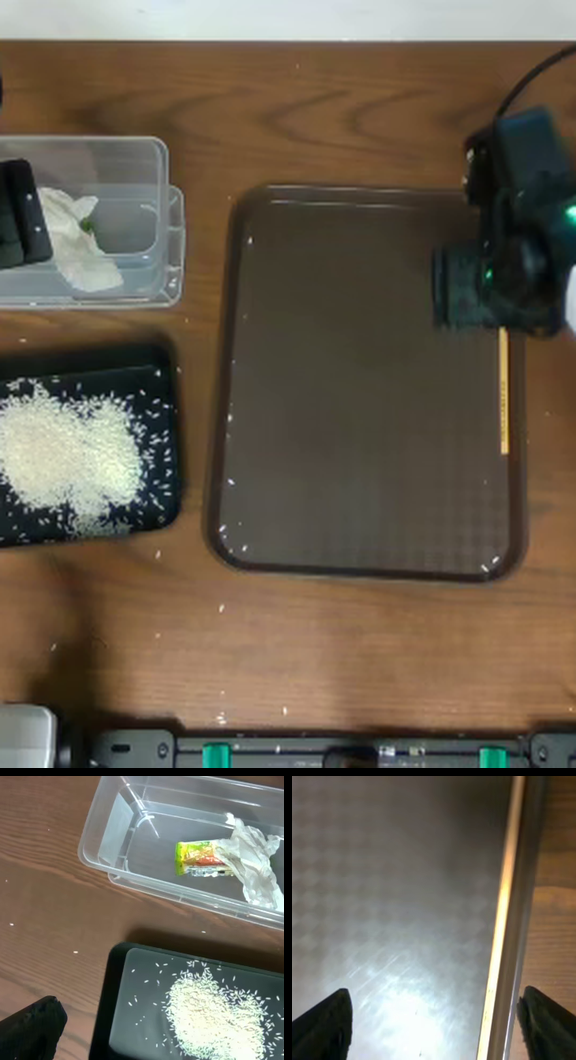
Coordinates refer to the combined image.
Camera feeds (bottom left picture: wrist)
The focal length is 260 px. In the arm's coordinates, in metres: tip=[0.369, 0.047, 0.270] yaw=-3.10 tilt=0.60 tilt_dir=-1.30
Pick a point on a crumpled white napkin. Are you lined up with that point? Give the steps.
Crumpled white napkin: at (257, 863)
Where the gripper would land if lowered vertically: (205, 965)
Error right in the picture ≈ 0.067 m
Error up in the picture ≈ 0.129 m
Picture right, in the arm's axes = (cos(yaw), sin(yaw)) = (cos(-3.10), sin(-3.10)) = (-0.999, -0.042)
Picture up, in the arm's axes = (-sin(yaw), cos(yaw)) = (0.042, -0.999)
Move = error right × picture right + error up × picture up = 0.067 × (-0.999, -0.042) + 0.129 × (0.042, -0.999) = (-0.062, -0.132) m
Target = tip + move = (0.369, 0.047) + (-0.062, -0.132) = (0.307, -0.085) m
Length of the move = √((-0.062)² + (-0.132)²) = 0.146 m
Lined up (within 0.02 m)? 0.146 ≥ 0.02, so no
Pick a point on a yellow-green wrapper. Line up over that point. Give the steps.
Yellow-green wrapper: at (197, 857)
Where the gripper would land if lowered vertically: (205, 965)
Error right in the picture ≈ -0.009 m
Error up in the picture ≈ 0.148 m
Picture right, in the arm's axes = (cos(yaw), sin(yaw)) = (cos(-3.10), sin(-3.10)) = (-0.999, -0.042)
Picture up, in the arm's axes = (-sin(yaw), cos(yaw)) = (0.042, -0.999)
Move = error right × picture right + error up × picture up = -0.009 × (-0.999, -0.042) + 0.148 × (0.042, -0.999) = (0.015, -0.147) m
Target = tip + move = (0.369, 0.047) + (0.015, -0.147) = (0.384, -0.100) m
Length of the move = √(0.015² + (-0.147)²) = 0.148 m
Already lined up (within 0.02 m)? 0.148 ≥ 0.02, so no
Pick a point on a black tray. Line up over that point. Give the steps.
Black tray: at (119, 1005)
Where the gripper would land if lowered vertically: (205, 965)
Error right in the picture ≈ -0.130 m
Error up in the picture ≈ -0.062 m
Picture right, in the arm's axes = (cos(yaw), sin(yaw)) = (cos(-3.10), sin(-3.10)) = (-0.999, -0.042)
Picture up, in the arm's axes = (-sin(yaw), cos(yaw)) = (0.042, -0.999)
Move = error right × picture right + error up × picture up = -0.130 × (-0.999, -0.042) + (-0.062) × (0.042, -0.999) = (0.127, 0.067) m
Target = tip + move = (0.369, 0.047) + (0.127, 0.067) = (0.496, 0.114) m
Length of the move = √(0.127² + 0.067²) = 0.144 m
Already lined up (within 0.02 m)? 0.144 ≥ 0.02, so no
